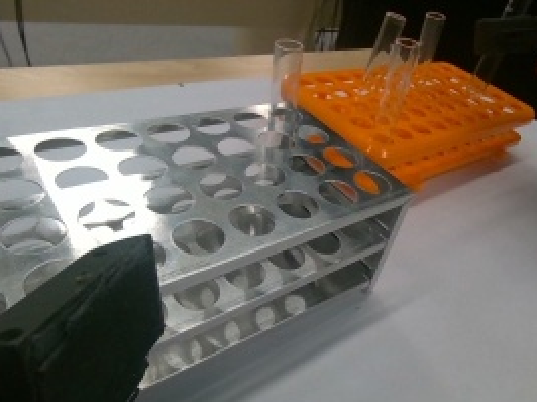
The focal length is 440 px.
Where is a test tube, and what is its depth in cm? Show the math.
Pixel: (289, 47)
Opposite edges: (283, 132), (288, 39)
Size in pixels = √((288 − 283)² + (132 − 39)²) = 93 px
Physical size ≈ 4.8 cm
Distance = focal length × physical size ÷ size in pixels = 440 × 4.8 ÷ 93 = 22.7 cm
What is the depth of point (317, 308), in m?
0.23
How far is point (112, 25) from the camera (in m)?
1.46
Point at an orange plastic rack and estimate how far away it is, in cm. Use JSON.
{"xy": [459, 120], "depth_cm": 36.9}
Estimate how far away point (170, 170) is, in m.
0.18
